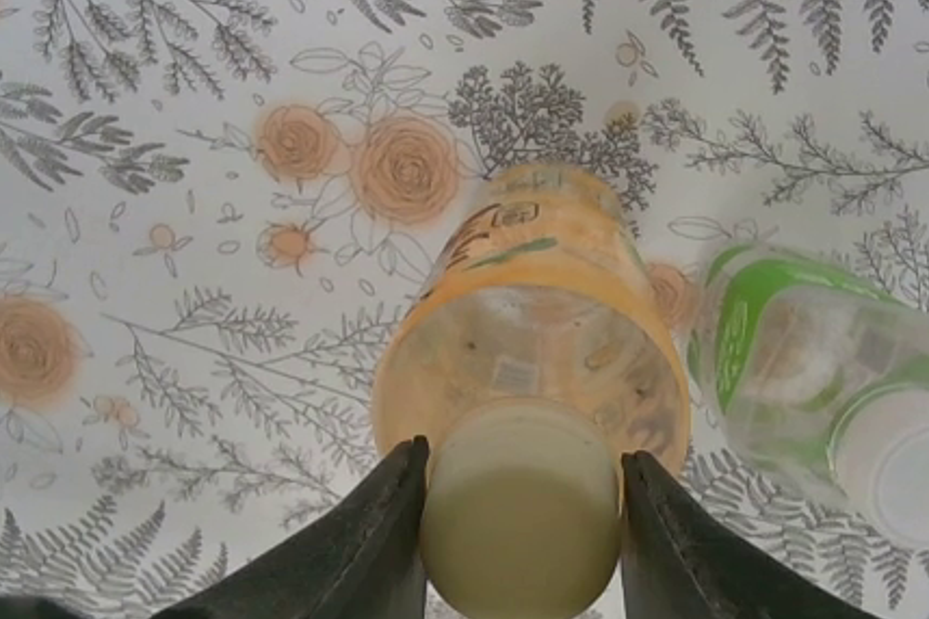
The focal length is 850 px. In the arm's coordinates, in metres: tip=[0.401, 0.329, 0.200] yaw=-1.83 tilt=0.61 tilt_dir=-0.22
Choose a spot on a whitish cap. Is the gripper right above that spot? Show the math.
Whitish cap: at (917, 470)
Going straight down, the gripper lands at: (526, 460)
Offset right in the image: about 0.081 m
Offset up in the image: about -0.013 m
Image right, in the arm's axes = (cos(yaw), sin(yaw)) = (cos(-1.83), sin(-1.83)) = (-0.256, -0.967)
Image up, in the arm's axes = (-sin(yaw), cos(yaw)) = (0.967, -0.256)
Move = offset right * image right + offset up * image up = 0.081 * (-0.256, -0.967) + (-0.013) * (0.967, -0.256) = (-0.033, -0.075) m
Target = tip + move = (0.401, 0.329) + (-0.033, -0.075) = (0.368, 0.254) m
Distance to move = sqrt((-0.033)^2 + (-0.075)^2) = 0.082 m
Lined up (within 0.02 m)? 0.082 >= 0.02, so no
